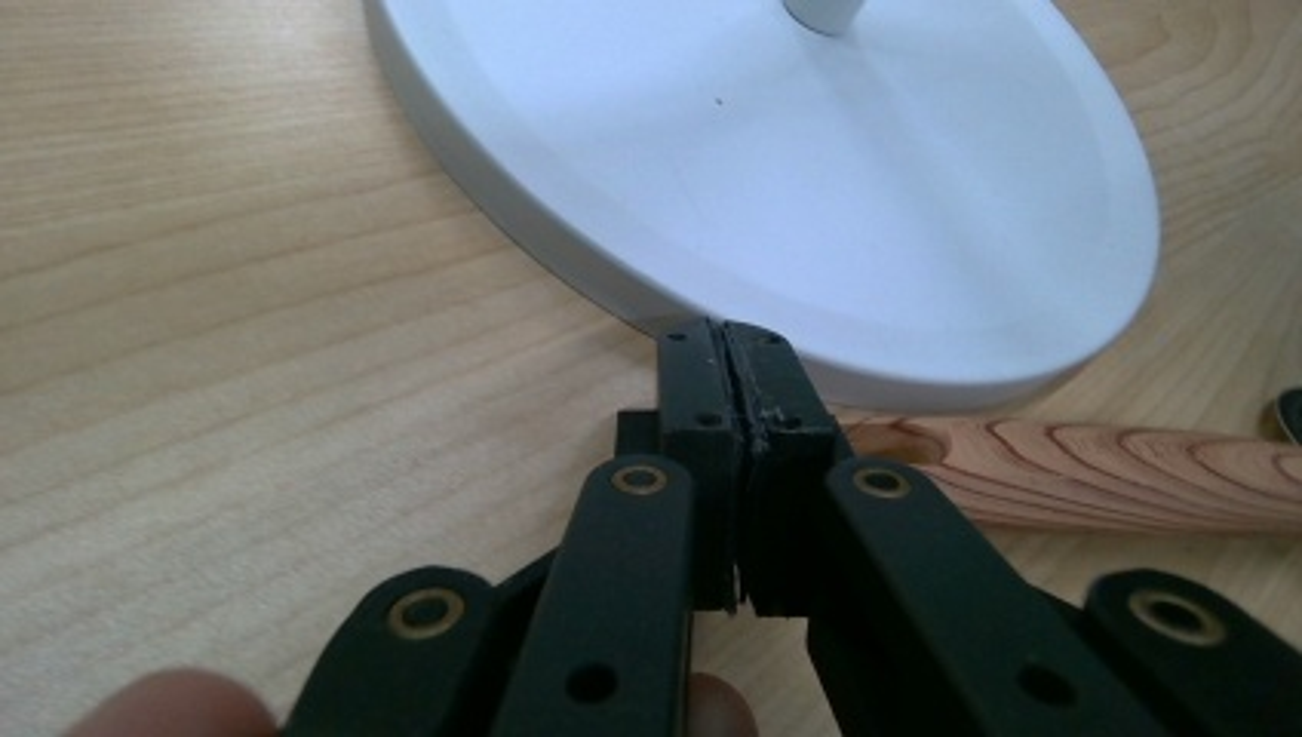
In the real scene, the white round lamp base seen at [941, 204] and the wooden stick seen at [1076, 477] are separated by 6 cm, point to point.
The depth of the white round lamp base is 15 cm.
